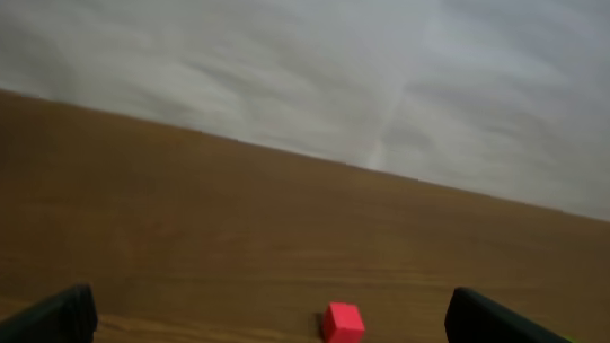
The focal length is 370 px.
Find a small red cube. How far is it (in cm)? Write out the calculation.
Location: (343, 325)
Edges: (322, 322), (365, 328)
Apparent size = √((365 - 322)² + (328 - 322)²) = 43 px
Physical size ≈ 3.6 cm
Distance from the camera = focal length × physical size / apparent size = 370 × 3.6 / 43 = 31.0 cm
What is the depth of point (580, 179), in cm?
71.2
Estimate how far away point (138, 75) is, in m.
0.588
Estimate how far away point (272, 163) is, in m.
0.600
